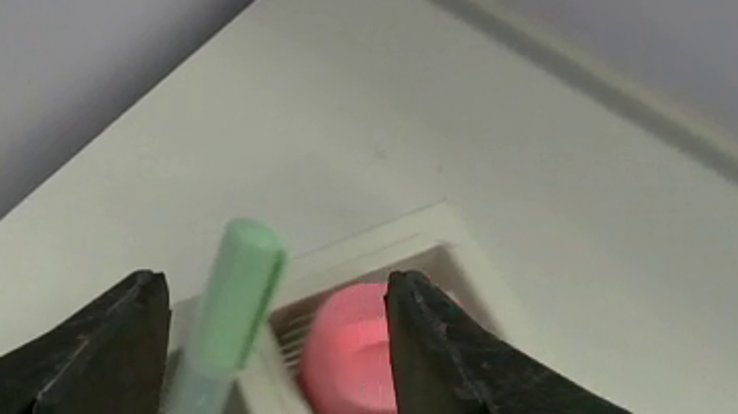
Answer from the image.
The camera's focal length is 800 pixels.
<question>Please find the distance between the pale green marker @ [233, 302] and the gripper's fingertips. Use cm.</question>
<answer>roughly 9.2 centimeters</answer>
